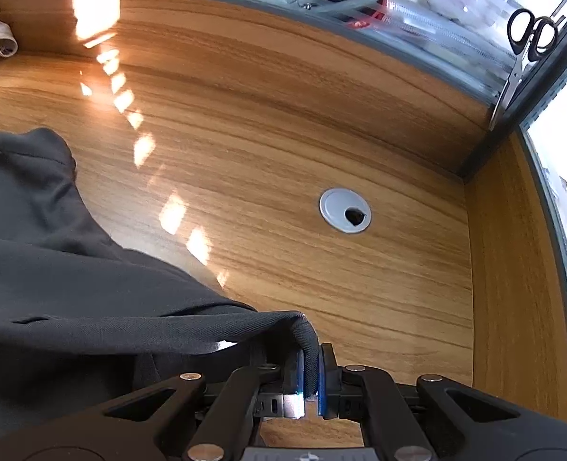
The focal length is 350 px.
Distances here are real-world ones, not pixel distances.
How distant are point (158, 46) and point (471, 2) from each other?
415mm

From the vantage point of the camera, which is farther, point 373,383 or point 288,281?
point 288,281

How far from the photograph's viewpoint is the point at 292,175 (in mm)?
417

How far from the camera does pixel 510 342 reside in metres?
0.28

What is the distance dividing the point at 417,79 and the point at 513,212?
20.1 cm

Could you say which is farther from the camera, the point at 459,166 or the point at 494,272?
the point at 459,166

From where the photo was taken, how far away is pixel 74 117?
400mm

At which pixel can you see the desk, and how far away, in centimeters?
(273, 129), 45.3 centimeters

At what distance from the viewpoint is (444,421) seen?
6.0 cm

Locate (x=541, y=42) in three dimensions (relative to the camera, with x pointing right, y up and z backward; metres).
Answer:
(0.302, 0.239, -0.298)

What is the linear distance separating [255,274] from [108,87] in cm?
35.4

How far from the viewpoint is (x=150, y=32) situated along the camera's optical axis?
425mm

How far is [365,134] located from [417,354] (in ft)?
1.02

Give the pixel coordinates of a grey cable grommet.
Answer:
(345, 217)

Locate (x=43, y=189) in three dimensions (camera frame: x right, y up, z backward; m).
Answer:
(-0.251, 0.049, -0.308)

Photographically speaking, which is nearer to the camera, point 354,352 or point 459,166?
point 354,352

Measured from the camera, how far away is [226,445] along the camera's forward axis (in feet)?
0.18

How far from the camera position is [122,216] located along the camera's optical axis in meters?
0.34

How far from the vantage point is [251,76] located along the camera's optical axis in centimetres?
45.4
